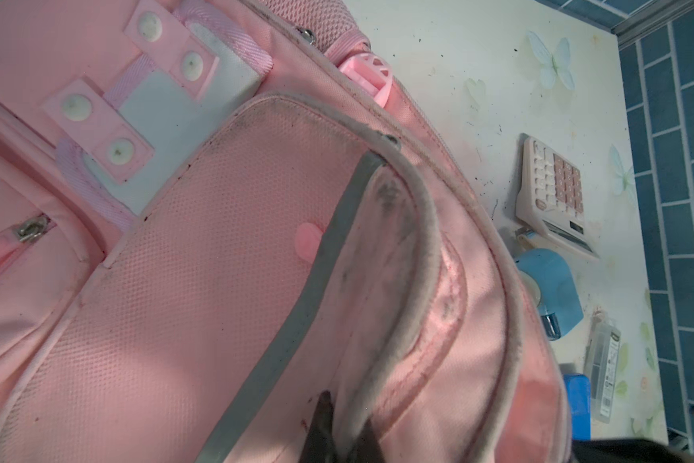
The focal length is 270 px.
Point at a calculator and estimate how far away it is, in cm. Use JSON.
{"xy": [551, 197], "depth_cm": 35.4}
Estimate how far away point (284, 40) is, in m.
0.15
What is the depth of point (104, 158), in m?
0.16
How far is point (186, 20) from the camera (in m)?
0.16
